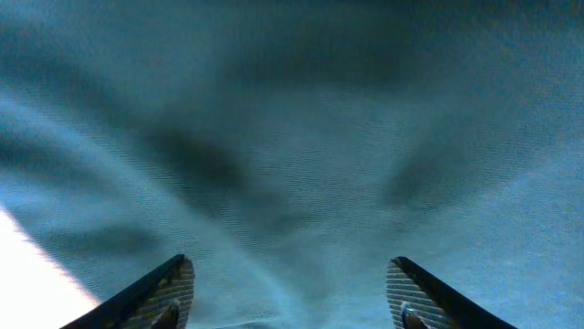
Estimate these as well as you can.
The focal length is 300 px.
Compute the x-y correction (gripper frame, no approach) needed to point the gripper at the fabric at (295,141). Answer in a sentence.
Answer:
Shift 0.2 cm right and 3.7 cm up.
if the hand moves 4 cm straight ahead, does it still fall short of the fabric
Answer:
No.
